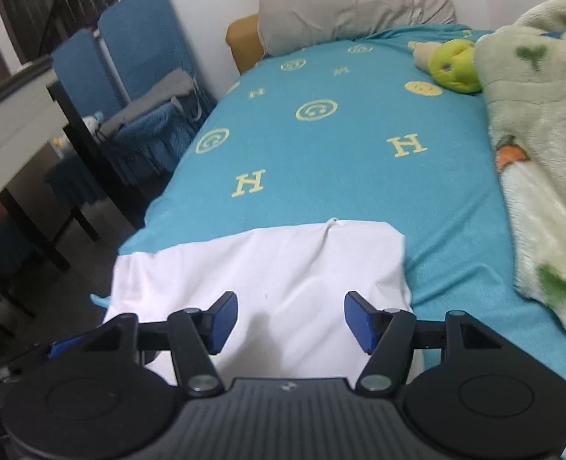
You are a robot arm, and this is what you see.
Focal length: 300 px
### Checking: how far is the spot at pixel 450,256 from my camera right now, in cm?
21.1 centimetres

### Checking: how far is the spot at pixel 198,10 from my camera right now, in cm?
93.9 centimetres

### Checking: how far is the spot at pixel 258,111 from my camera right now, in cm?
56.3 centimetres

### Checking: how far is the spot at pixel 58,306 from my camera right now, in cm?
104.2 centimetres

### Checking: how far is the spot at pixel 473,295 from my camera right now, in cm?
18.0 centimetres

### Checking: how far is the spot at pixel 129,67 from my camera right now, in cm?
104.8 centimetres

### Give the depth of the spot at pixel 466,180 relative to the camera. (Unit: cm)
26.6 centimetres

